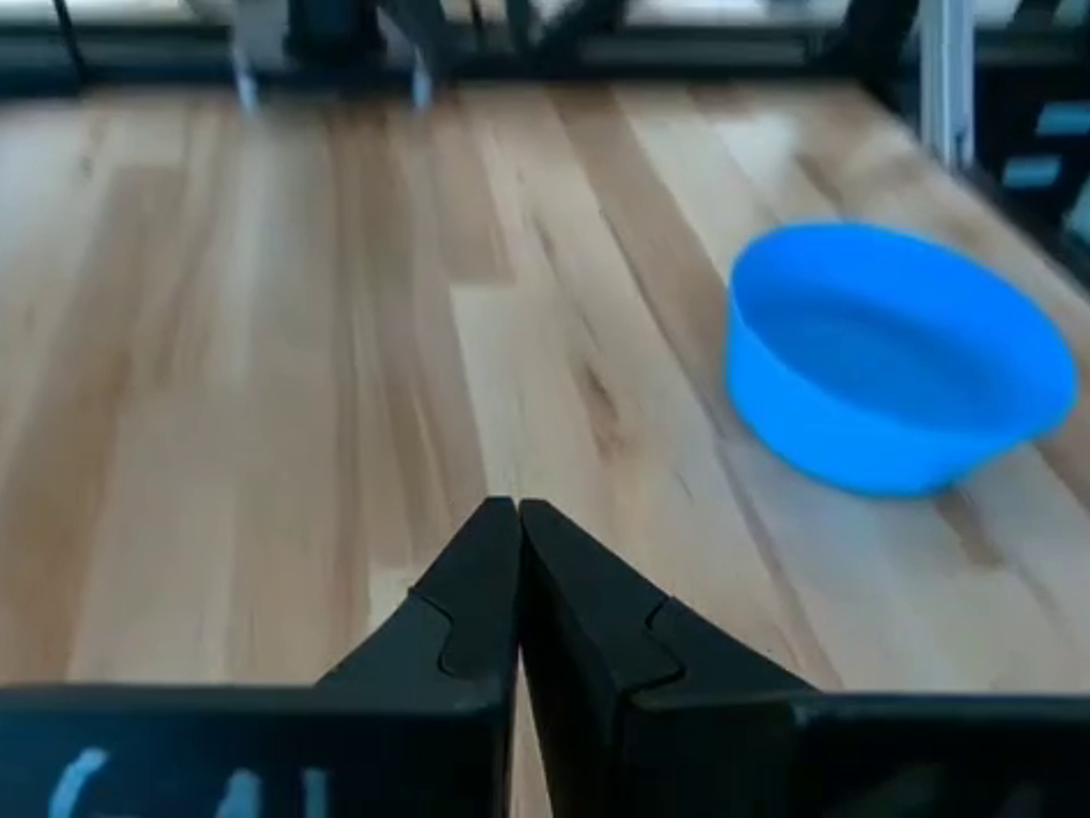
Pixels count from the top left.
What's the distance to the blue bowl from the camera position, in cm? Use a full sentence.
The photo places the blue bowl at a depth of 31.3 centimetres.
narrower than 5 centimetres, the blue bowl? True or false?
False.
